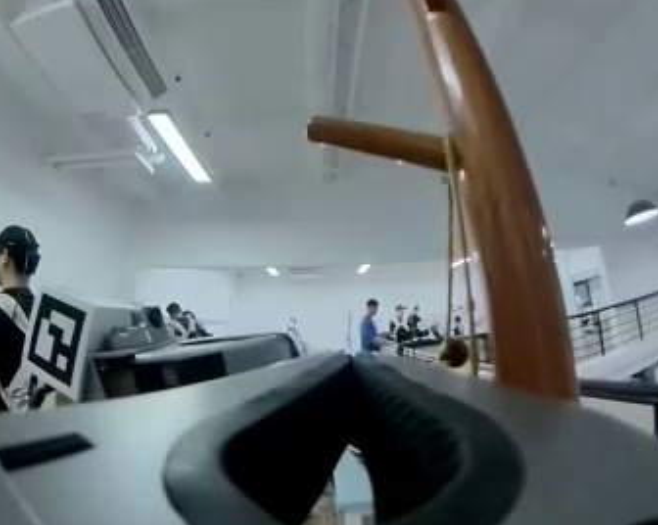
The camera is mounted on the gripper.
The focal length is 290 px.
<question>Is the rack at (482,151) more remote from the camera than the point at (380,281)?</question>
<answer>No</answer>
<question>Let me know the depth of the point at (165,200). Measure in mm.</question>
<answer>Approx. 4160 millimetres</answer>
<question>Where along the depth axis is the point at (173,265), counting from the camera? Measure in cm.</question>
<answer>Approx. 406.6 centimetres</answer>
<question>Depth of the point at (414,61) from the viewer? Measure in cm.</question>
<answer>Approx. 230.7 centimetres</answer>
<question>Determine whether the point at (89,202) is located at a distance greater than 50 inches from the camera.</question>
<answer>Yes</answer>
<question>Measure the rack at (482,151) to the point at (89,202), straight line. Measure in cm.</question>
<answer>Approx. 429.8 centimetres</answer>
